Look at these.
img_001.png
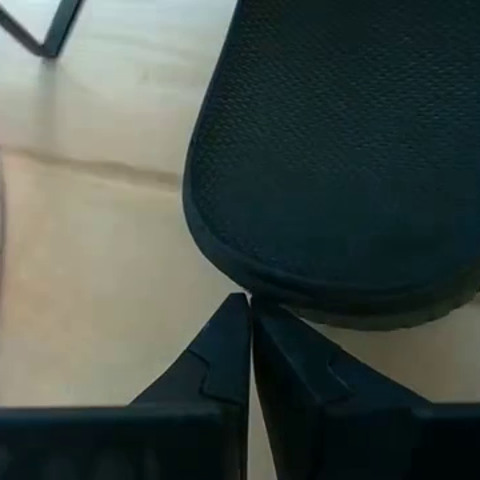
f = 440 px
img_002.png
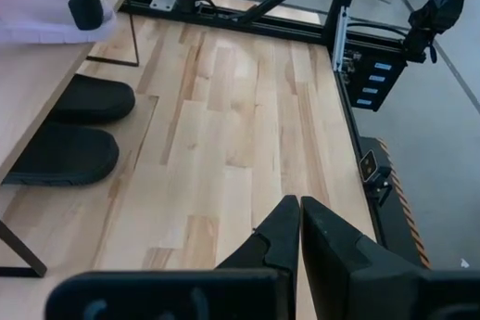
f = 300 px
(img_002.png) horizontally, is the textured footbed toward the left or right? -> left
